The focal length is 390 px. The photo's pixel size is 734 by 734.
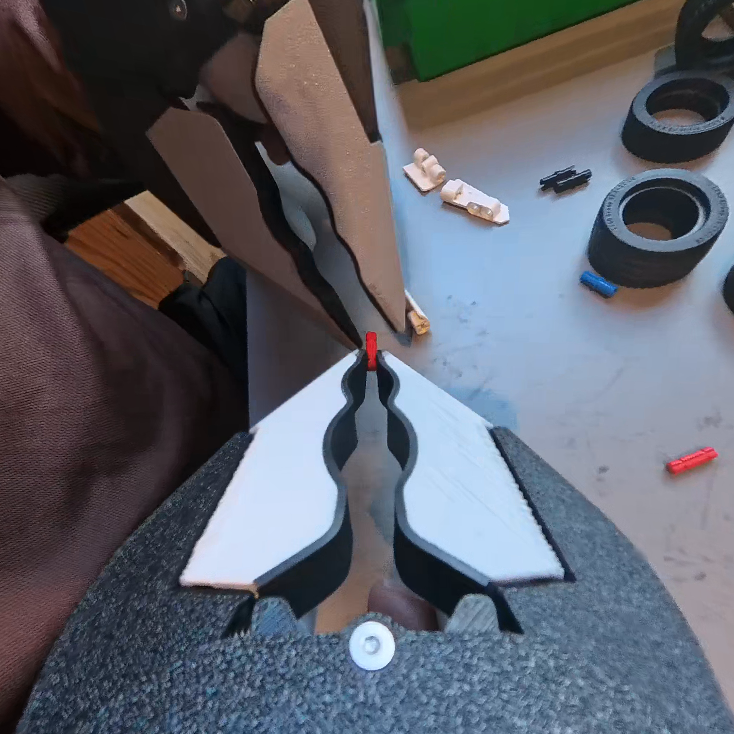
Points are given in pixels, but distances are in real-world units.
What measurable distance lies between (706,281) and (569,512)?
146 millimetres

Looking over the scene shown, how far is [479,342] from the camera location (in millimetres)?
176

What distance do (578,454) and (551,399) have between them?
0.078 ft

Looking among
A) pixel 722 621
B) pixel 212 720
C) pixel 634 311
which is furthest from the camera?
pixel 634 311

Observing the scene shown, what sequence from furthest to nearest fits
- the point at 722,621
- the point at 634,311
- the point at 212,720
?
1. the point at 634,311
2. the point at 722,621
3. the point at 212,720

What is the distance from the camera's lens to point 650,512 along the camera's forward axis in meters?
0.130

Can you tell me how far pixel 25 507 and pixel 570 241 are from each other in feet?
0.860

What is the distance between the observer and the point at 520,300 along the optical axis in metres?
0.180

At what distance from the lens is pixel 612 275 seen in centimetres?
16.8

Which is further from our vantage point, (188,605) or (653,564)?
(653,564)

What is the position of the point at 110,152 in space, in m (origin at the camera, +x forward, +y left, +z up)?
(0.285, 0.175, 0.145)

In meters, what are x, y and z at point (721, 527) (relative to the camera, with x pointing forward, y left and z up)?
(0.123, -0.118, -0.054)

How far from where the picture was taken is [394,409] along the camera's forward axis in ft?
0.335

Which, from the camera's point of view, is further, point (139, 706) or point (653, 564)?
point (653, 564)

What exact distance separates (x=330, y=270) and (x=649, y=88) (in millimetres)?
174

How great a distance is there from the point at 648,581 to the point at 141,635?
7.9cm

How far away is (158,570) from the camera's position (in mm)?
63

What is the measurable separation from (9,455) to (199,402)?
9.1cm

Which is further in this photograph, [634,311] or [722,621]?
[634,311]

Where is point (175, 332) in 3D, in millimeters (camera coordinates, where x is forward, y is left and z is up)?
(278, 133, 23)

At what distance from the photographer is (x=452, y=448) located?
0.089 meters

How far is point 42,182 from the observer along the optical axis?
0.992ft

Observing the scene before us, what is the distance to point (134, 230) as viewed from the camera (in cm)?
74.3
